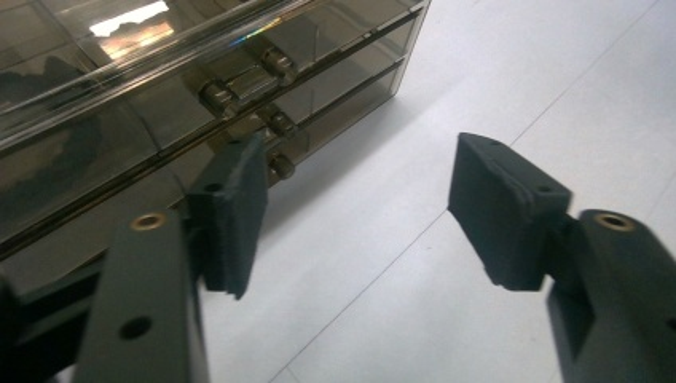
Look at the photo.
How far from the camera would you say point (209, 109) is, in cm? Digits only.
11.3
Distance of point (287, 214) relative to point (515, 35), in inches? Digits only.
9.8
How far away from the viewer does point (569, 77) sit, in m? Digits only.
0.273
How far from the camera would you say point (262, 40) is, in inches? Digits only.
4.6
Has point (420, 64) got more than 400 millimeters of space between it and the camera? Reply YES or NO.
NO.
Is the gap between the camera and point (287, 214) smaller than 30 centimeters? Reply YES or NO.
YES.
